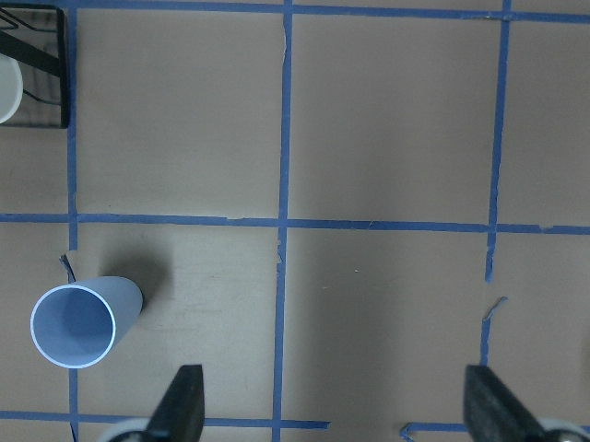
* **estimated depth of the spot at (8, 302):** 49.5 cm
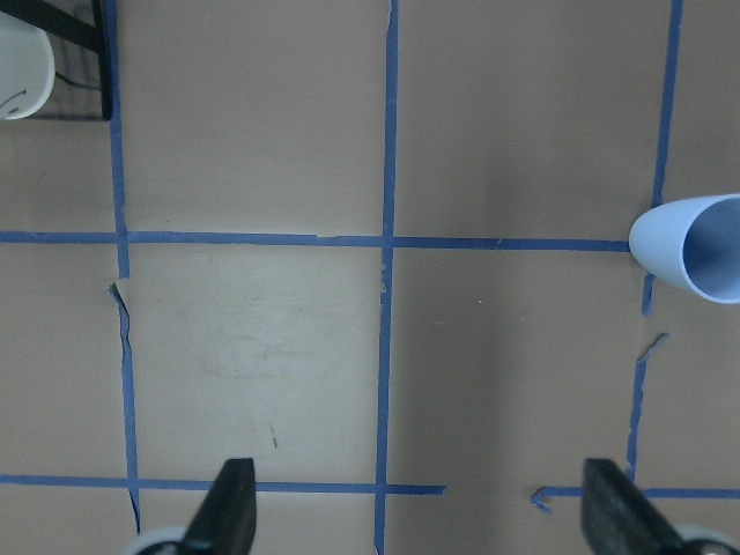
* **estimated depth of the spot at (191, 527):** 11.3 cm
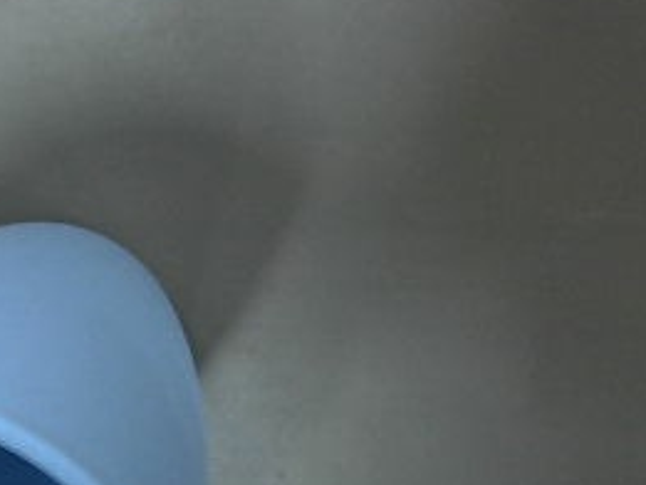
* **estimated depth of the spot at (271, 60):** 21.6 cm
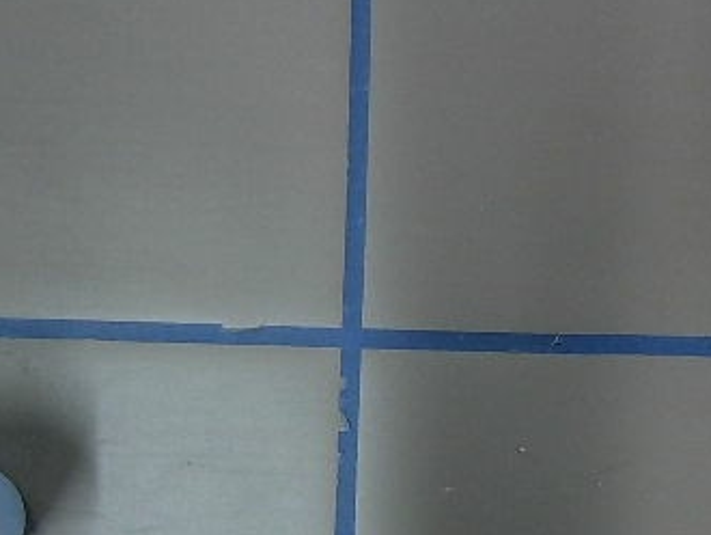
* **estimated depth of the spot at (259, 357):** 49.0 cm
